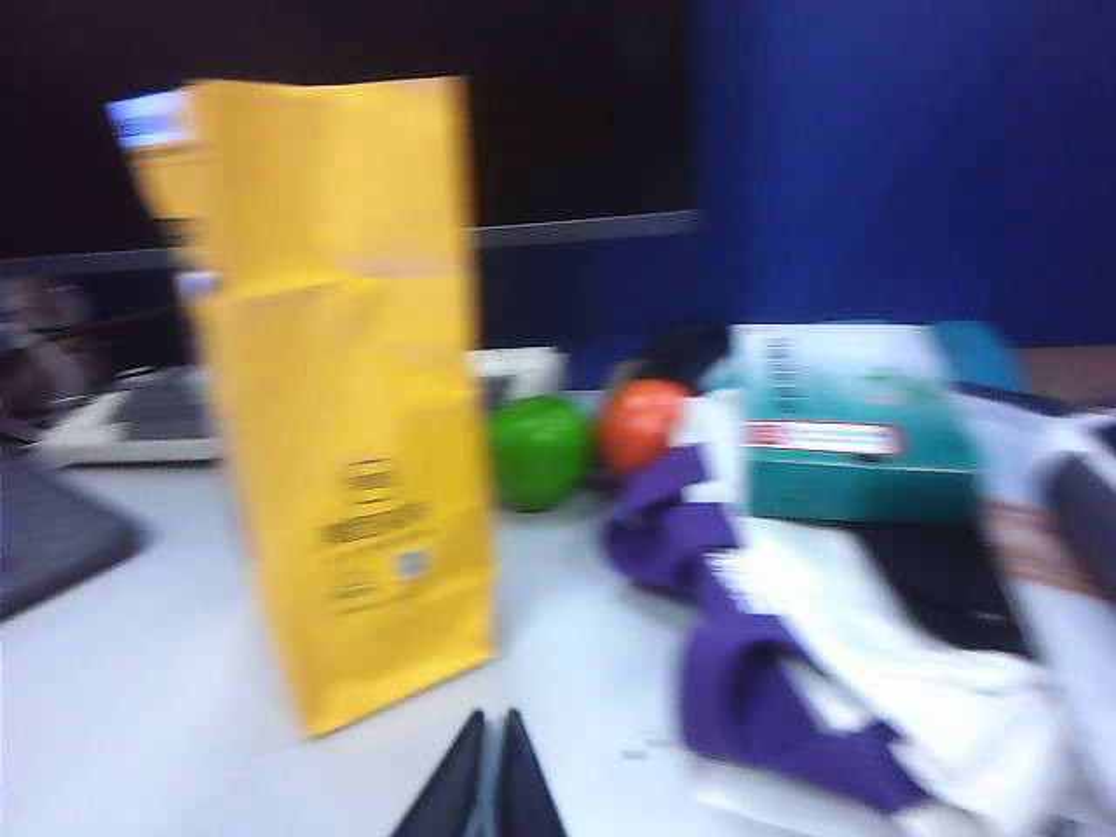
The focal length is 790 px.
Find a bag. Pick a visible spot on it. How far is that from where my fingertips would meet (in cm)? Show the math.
Where the fingertips would meet: pixel (493, 724), depth ≈ 9.6 cm
Bag: pixel (347, 384), depth ≈ 32.7 cm
Ahead = object depth - fingertip depth = 32.7 - 9.6 = 23.1 cm
Right of the fingertips ≈ -8.2 cm
Down from the fingertips ≈ -5.0 cm
Straight-line distance = sqrt(ahead^2 + right^2 + down^2) = sqrt(23.1^2 + (-8.2)^2 + (-5.0)^2) = 25.0 cm
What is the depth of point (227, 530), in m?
0.577
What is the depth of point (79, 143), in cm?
61.7
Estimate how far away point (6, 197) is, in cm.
64.4
